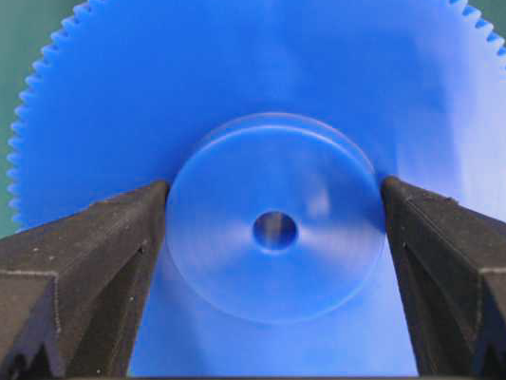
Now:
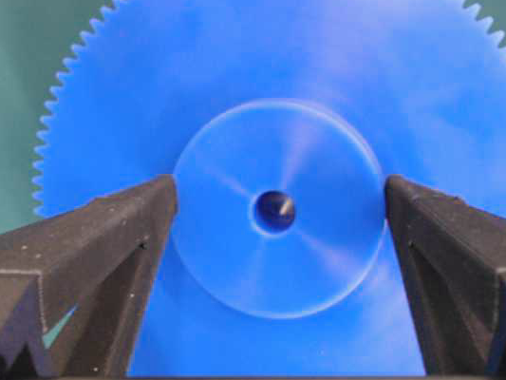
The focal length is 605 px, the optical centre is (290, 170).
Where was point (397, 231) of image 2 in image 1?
on the gripper
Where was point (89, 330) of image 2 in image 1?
on the gripper
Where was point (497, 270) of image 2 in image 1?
on the gripper
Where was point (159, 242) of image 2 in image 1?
moved
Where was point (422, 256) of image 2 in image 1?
on the gripper
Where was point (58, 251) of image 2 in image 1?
on the gripper
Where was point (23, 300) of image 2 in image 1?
on the gripper
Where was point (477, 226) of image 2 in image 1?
on the gripper
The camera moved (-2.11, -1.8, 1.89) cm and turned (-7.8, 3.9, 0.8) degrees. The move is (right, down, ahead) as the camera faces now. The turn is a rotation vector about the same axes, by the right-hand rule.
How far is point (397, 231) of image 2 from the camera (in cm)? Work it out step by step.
In image 1: it moves with the camera, so can't triangulate
Depth ≈ 15.1 cm
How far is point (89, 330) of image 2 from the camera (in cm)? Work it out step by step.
In image 1: it moves with the camera, so can't triangulate
Depth ≈ 13.0 cm
